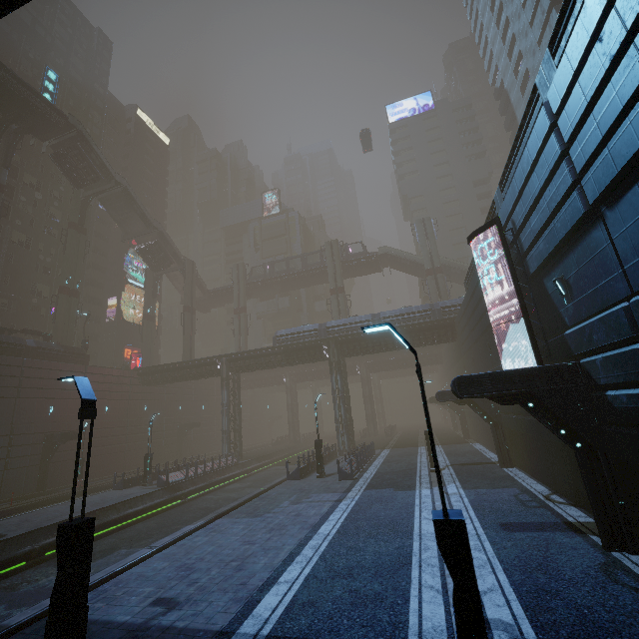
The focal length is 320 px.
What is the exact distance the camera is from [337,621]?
264 inches

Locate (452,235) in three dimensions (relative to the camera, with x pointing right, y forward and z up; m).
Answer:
(25.25, 60.53, 15.98)

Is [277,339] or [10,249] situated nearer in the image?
[277,339]

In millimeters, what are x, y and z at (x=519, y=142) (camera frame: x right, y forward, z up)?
(7264, 11594, 6431)

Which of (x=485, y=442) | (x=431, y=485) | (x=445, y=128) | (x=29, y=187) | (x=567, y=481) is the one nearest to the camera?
(x=567, y=481)

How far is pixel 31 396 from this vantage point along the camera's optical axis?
29.9 metres

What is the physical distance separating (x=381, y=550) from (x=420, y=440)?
3177 centimetres

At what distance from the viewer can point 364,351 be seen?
34469mm

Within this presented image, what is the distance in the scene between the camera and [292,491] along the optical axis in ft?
62.1

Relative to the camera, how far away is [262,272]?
6556cm

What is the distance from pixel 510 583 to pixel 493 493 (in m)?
8.07

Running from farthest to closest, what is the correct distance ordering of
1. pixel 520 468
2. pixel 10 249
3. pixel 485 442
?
pixel 10 249, pixel 485 442, pixel 520 468

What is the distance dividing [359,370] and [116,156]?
205ft

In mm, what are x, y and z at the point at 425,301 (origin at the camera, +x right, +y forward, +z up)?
(19969, 60000, 3469)

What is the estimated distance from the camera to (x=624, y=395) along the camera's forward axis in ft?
25.3

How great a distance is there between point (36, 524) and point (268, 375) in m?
41.0

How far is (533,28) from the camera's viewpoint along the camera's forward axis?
115 feet

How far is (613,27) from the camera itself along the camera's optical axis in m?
6.06

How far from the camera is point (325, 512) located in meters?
14.2

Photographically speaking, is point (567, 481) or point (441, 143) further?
point (441, 143)

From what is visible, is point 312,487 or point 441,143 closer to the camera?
point 312,487

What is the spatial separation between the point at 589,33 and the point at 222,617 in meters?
15.0

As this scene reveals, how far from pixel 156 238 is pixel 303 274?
2298 centimetres
